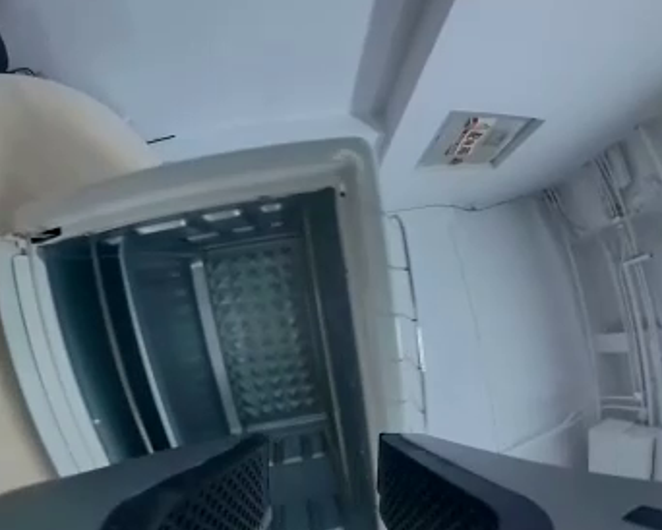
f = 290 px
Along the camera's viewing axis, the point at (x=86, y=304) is 20.2 centimetres out.
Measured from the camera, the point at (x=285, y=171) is 17.0 centimetres away.
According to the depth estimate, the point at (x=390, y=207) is 195.0 centimetres from the camera.
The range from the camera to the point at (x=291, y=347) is 42.8 centimetres.
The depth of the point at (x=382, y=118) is 128.7 centimetres.
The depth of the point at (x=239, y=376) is 41.5 centimetres.
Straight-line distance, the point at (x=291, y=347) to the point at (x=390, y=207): 167.2 centimetres.
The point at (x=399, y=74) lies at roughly 106.1 centimetres from the camera.
